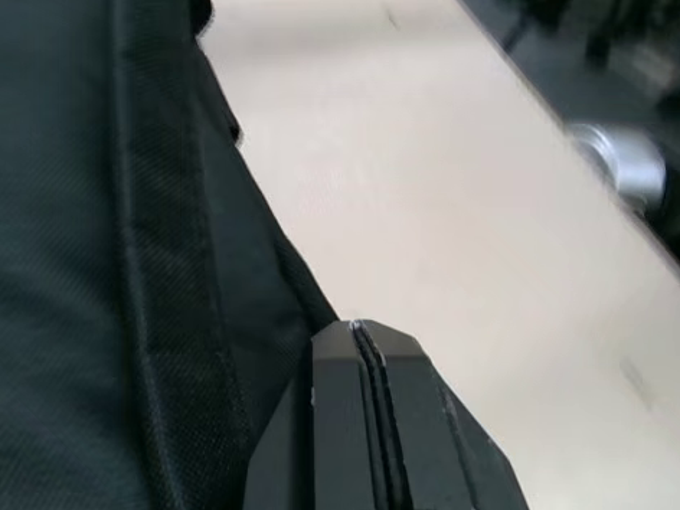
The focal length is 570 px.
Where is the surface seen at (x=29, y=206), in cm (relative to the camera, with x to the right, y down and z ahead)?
(-5.6, -0.9, 9.9)

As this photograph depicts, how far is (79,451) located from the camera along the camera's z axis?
0.07 metres

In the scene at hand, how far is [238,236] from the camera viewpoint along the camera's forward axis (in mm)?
112

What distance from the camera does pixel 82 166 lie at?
0.11 m

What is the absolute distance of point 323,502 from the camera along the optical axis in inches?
2.28

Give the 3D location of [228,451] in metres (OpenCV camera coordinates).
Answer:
(-0.016, 0.028, 0.078)

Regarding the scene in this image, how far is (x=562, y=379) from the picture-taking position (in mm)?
139

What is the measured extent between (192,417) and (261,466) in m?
0.02

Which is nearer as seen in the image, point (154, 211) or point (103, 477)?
point (103, 477)

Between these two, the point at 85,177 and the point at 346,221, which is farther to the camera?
the point at 346,221

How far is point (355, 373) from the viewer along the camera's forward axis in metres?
0.07

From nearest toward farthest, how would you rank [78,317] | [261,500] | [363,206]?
[261,500]
[78,317]
[363,206]

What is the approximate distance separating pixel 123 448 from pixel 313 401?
2.9 centimetres

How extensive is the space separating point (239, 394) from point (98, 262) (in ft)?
0.12

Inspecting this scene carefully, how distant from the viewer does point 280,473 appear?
2.43 inches

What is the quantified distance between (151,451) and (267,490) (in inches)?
0.90

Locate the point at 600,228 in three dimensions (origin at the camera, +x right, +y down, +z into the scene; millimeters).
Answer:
(79, -8, 179)

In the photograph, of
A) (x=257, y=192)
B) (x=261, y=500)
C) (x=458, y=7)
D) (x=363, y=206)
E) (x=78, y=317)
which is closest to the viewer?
(x=261, y=500)

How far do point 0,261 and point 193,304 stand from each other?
0.03m

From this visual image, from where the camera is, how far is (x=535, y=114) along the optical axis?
0.21 m

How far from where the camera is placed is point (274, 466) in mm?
63

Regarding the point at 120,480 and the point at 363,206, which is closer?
the point at 120,480

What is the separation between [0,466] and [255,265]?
0.05 metres
